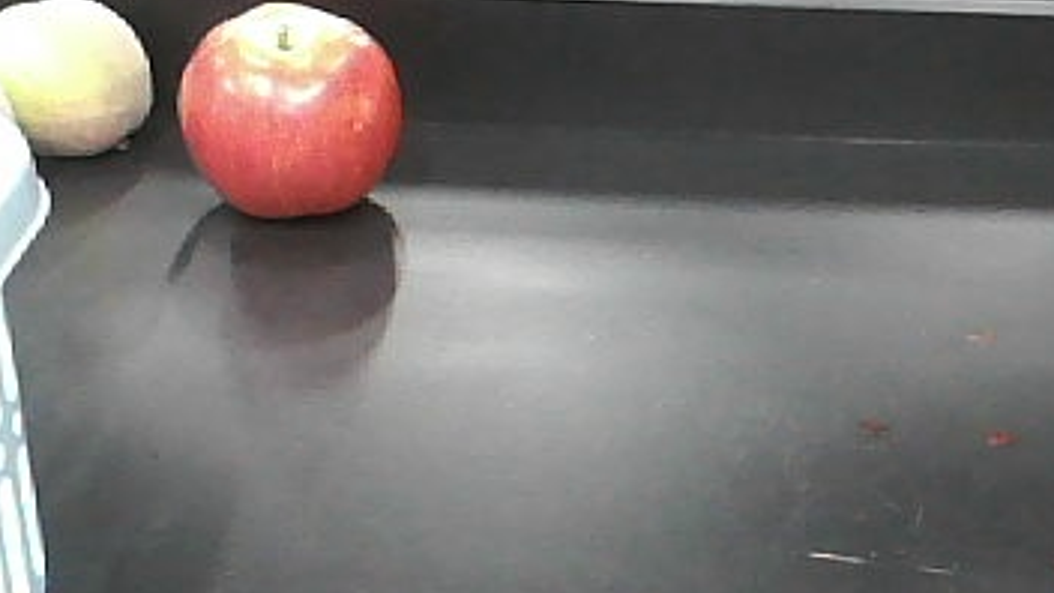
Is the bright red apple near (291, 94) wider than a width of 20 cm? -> nope
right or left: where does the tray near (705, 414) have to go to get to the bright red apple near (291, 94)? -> left
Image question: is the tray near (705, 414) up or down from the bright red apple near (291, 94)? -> down
